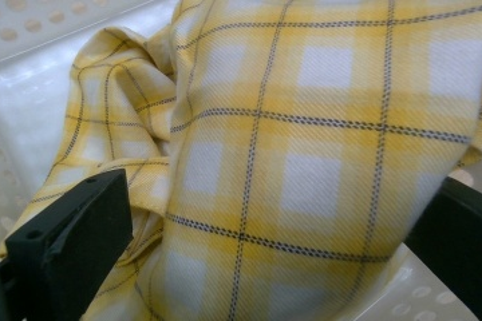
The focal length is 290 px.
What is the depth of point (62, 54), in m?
0.183
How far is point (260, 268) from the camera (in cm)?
7.0
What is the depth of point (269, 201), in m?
0.071
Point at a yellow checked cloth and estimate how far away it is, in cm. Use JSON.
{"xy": [288, 119], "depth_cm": 7.3}
